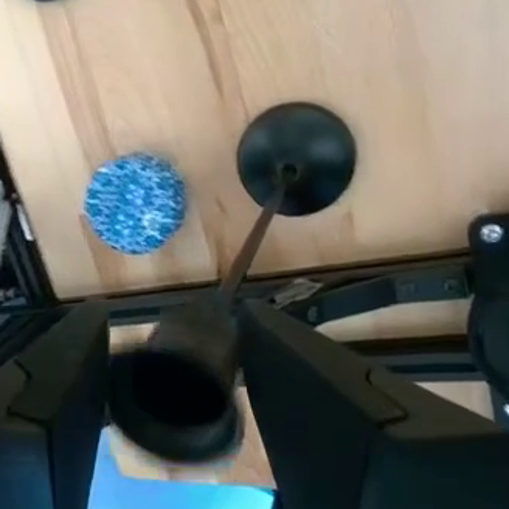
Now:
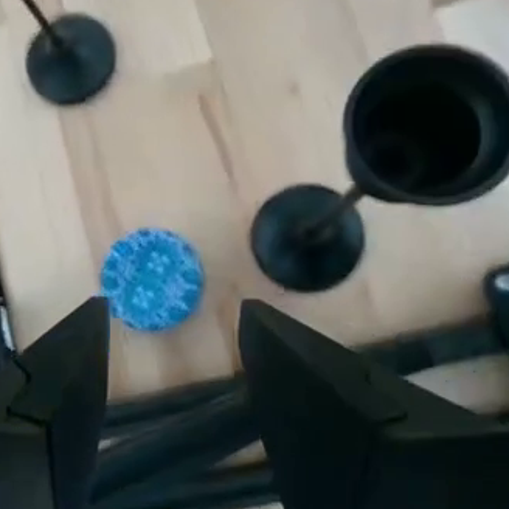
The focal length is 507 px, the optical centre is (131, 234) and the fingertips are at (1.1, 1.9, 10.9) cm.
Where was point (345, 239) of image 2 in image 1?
[332, 167]
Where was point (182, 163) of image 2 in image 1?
[168, 71]
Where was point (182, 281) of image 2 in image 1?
[158, 214]
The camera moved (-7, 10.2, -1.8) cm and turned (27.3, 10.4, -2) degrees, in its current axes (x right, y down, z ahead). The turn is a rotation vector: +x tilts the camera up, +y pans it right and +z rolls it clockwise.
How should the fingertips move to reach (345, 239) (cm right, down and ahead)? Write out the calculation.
Match in image 1: (332, 167)
Lens distortion: small
With the camera's turn undone = (332, 167) rotated by (-27.3, -10.4, 2) degrees = (236, 419)
Disparity in y = 419 - 239 = 180 px
Pixels from centre = 419 - 234 = 185 px
Depth = (focal length × move down - pixels from centre × move ahead) / disparity = (507 × 10.2 - 185 × (-1.8)) / 180 = (5171.4 - (-333)) / 180 = 5504.4 / 180 = 30.6 cm
Right of the camera = (x - centre x) × depth / focal length = (345 - 131) × 30.6 / 507 = 12.9 cm
Down from the camera = (y - centre y) × depth / focal length = (239 - 234) × 30.6 / 507 = 0.3 cm
Offset = (right, down, depth) - fingertips = (12.9, 0.3, 30.6) - (1.1, 1.9, 10.9) = (11.8, -1.6, 19.7) cm
If I closed now, would that point be between the fingertips? no
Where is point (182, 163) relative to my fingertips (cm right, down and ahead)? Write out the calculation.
Match in image 1: (168, 71)
Lens distortion: small
With the camera's turn undone = (168, 71) rotated by (-27.3, -10.4, 2) degrees = (76, 319)
Disparity in y = 319 - 163 = 156 px
Pixels from centre = 319 - 234 = 85 px
Depth = (focal length × move down - pixels from centre × move ahead) / disparity = (507 × 10.2 - 85 × (-1.8)) / 156 = (5171.4 - (-153)) / 156 = 5324.4 / 156 = 34.1 cm
Right of the camera = (x - centre x) × depth / focal length = (182 - 131) × 34.1 / 507 = 3.4 cm
Down from the camera = (y - centre y) × depth / focal length = (163 - 234) × 34.1 / 507 = -4.8 cm
Offset = (right, down, depth) - fingertips = (3.4, -4.8, 34.1) - (1.1, 1.9, 10.9) = (2.3, -6.7, 23.2) cm
If I closed now, would that point be between the fingertips? no
